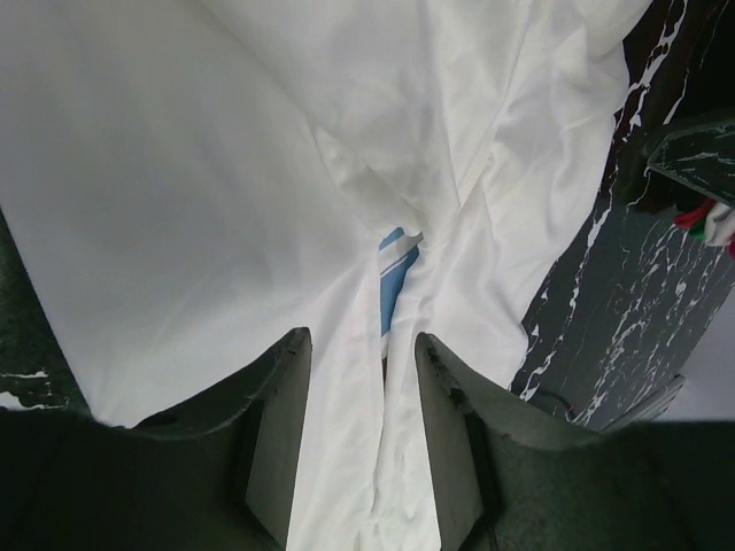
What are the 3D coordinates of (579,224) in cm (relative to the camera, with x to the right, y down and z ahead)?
(10.2, -2.7, 21.7)

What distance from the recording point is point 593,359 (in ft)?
1.379

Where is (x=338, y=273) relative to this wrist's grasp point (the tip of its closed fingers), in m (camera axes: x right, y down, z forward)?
(-0.010, -0.022, 0.027)

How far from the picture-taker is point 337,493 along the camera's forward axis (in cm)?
26.3

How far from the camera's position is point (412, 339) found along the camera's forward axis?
224 millimetres

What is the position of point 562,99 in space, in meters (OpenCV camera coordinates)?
(0.075, -0.070, 0.173)

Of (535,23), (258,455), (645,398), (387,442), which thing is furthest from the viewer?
(645,398)

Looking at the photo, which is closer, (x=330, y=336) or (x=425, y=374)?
(x=425, y=374)

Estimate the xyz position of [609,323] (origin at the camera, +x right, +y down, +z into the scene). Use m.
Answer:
(0.211, 0.038, 0.391)

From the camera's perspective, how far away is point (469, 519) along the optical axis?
67 millimetres

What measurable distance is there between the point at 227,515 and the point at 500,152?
0.146 meters

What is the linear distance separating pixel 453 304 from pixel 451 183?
0.297ft

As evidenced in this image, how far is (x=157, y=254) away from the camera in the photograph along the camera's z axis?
139 millimetres

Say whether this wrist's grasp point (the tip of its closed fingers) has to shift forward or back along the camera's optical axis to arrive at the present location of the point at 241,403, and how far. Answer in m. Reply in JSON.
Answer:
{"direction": "back", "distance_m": 0.068}

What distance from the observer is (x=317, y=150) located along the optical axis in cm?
14.6

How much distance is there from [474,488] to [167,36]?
121 millimetres

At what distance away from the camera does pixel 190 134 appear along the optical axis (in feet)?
0.414

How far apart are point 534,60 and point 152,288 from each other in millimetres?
150

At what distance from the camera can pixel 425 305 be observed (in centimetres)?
21.3

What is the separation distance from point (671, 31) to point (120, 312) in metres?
0.280

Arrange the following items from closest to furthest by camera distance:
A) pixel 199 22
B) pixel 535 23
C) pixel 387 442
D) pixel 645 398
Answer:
pixel 199 22 < pixel 535 23 < pixel 387 442 < pixel 645 398

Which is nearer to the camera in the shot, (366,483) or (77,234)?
(77,234)

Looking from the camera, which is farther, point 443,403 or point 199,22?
point 199,22

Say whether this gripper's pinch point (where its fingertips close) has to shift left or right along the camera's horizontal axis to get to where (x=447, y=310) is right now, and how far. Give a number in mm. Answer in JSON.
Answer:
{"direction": "right", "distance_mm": 40}

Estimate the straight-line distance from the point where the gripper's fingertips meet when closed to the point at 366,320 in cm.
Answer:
5.2

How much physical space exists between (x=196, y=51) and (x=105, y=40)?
0.021 metres

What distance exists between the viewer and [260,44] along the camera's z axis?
4.21 inches
